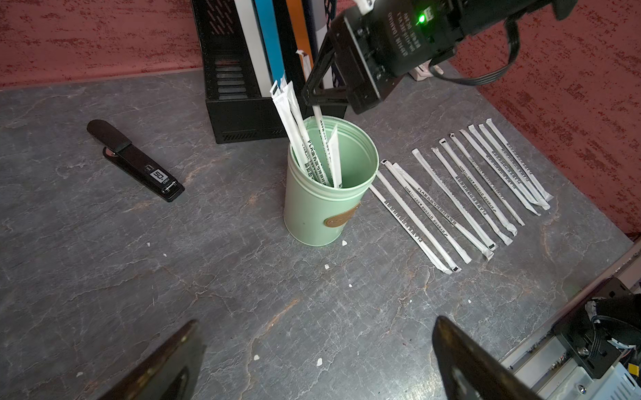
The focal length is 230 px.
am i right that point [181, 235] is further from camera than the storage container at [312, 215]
yes
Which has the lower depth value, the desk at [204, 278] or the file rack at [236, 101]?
the desk
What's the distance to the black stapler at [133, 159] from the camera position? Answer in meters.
0.337 m
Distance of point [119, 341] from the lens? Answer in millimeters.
271 mm
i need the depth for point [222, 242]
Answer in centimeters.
34.8 cm
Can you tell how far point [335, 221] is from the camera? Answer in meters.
0.298 m
